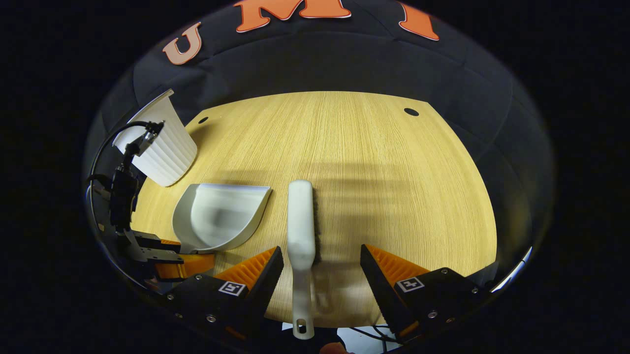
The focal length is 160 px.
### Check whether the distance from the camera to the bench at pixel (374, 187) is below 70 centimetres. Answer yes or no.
yes

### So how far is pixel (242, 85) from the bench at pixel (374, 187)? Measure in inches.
26.3

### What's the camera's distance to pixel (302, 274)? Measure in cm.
16.0

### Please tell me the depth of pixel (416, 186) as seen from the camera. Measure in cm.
27.9

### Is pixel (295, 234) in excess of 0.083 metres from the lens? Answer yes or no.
yes

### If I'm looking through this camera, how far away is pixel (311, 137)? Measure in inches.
14.8

